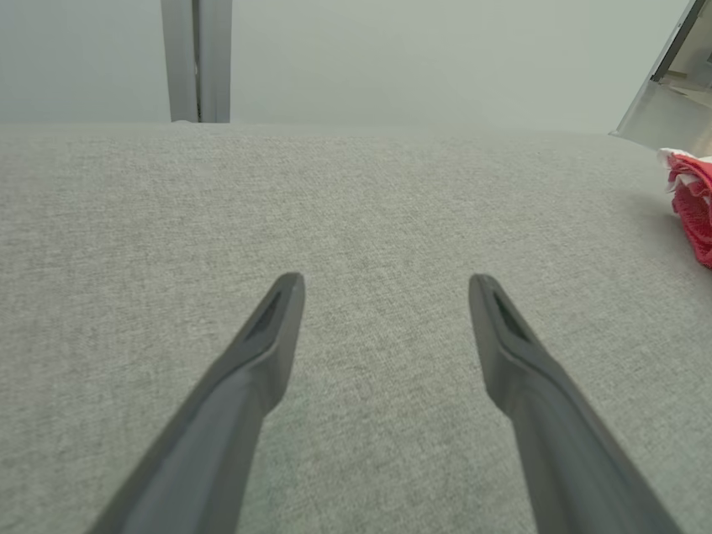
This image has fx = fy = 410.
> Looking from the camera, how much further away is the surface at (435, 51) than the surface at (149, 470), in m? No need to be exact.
0.58 metres
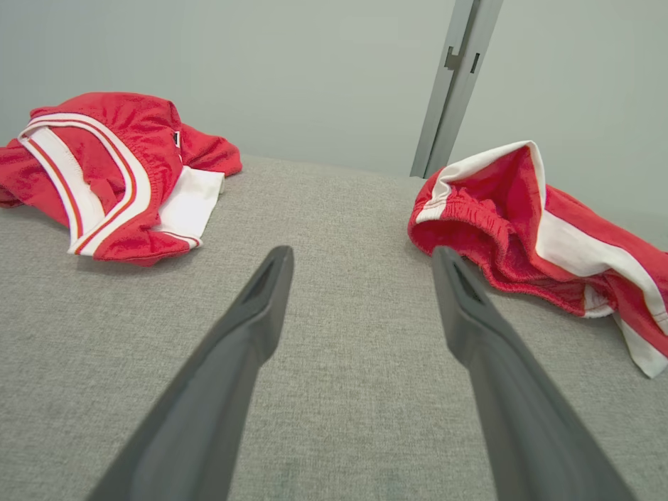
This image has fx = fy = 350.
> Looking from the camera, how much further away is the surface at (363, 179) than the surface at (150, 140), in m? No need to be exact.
0.10 metres
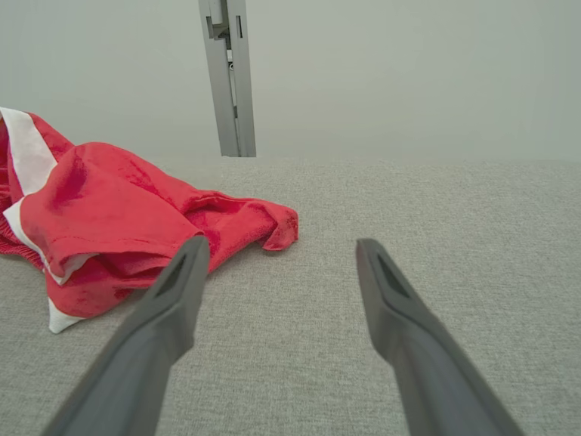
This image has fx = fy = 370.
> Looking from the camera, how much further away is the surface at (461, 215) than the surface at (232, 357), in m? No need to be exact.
0.12 metres
